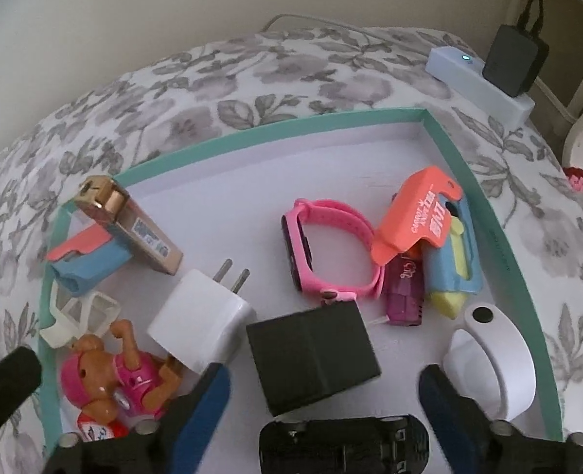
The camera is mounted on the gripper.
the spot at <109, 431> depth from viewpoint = 11 cm.
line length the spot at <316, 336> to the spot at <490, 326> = 7 cm.
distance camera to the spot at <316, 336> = 12 cm.
